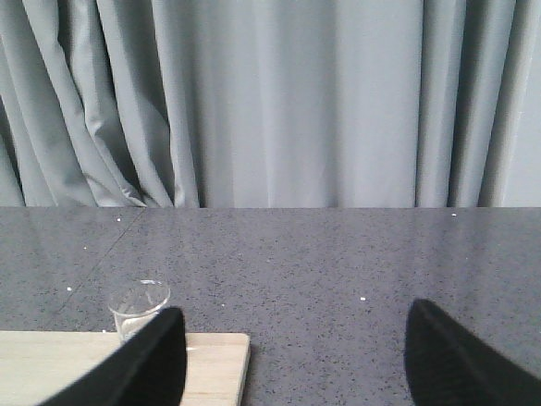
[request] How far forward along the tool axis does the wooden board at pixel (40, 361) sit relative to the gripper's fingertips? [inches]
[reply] 9.1 in.
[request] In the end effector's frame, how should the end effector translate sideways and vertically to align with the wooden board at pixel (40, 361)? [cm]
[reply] You'd move 22.3 cm left and 19.1 cm down.
